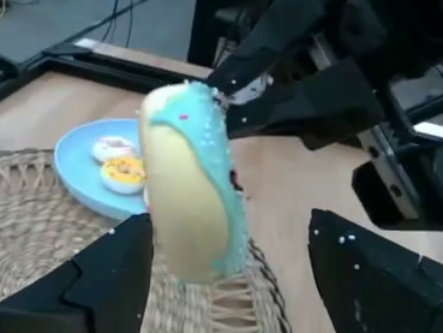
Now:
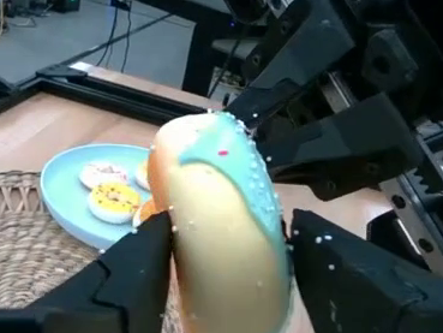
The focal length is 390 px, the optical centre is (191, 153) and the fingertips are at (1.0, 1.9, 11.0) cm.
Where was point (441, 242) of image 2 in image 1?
[410, 188]
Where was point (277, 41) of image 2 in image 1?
[260, 11]
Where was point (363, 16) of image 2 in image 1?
out of view
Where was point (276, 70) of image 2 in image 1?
[256, 39]
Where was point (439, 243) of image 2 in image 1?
[408, 189]
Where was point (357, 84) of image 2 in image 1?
[336, 46]
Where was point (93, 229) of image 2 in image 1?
[106, 200]
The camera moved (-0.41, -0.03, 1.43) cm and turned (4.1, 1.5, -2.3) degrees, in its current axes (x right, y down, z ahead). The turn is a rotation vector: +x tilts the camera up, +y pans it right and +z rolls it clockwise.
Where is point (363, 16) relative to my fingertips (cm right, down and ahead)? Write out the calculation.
In image 1: out of view, so can't triangulate
Depth: about 15.4 cm
Right of the camera = (x - centre x) * depth / focal length = (363 - 191) * 15.4 / 390 = 6.8 cm
Down from the camera = (y - centre y) * depth / focal length = (16 - 153) * 15.4 / 390 = -5.4 cm
Offset = (right, down, depth) - fingertips = (6.8, -5.4, 15.4) - (1.0, 1.9, 11.0) = (5.8, -7.3, 4.4) cm
Between the fingers? no
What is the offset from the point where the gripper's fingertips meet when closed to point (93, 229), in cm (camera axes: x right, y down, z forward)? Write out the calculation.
In image 1: (106, 200)
Lens distortion: small
With the camera's turn undone = (106, 200) rotated by (-4.1, -1.5, 2.3) degrees = (92, 225)
Parallax in y = 225 - 229 = -4 px, too small to triangulate
Depth: about 32.7 cm
Right of the camera = (x - centre x) * depth / focal length = (93 - 191) * 32.7 / 390 = -8.2 cm
Down from the camera = (y - centre y) * depth / focal length = (229 - 153) * 32.7 / 390 = 6.4 cm
Offset = (right, down, depth) - fingertips = (-8.2, 6.4, 32.7) - (1.0, 1.9, 11.0) = (-9.2, 4.5, 21.7) cm
Between the fingers? no
